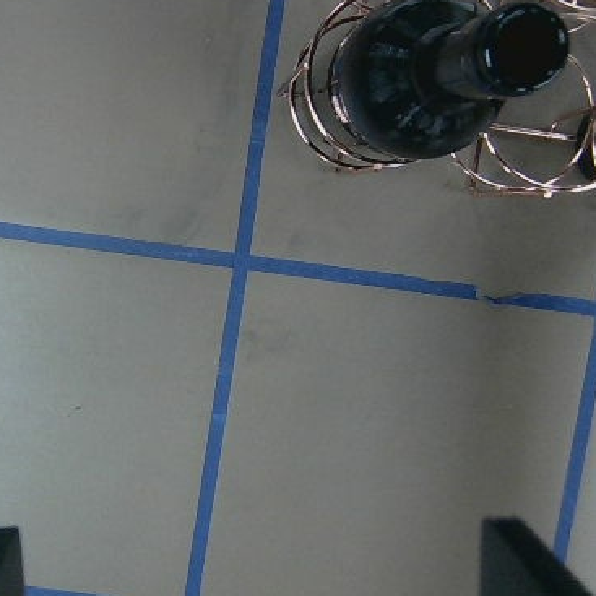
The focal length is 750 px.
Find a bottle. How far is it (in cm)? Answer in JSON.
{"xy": [426, 70], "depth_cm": 28.8}
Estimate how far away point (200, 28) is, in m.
0.476
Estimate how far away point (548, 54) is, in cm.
22.7
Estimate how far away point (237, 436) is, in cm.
49.5
